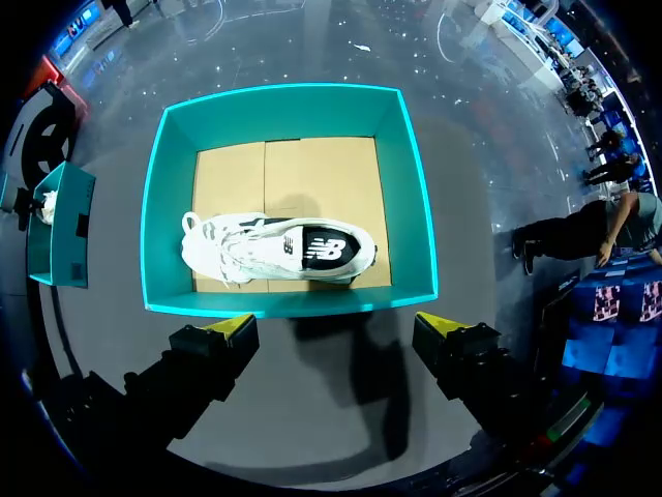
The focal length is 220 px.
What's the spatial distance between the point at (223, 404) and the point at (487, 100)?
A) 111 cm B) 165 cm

A) 111 cm

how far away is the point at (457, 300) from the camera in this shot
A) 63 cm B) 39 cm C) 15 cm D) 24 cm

B) 39 cm

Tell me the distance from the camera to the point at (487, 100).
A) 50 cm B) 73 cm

A) 50 cm

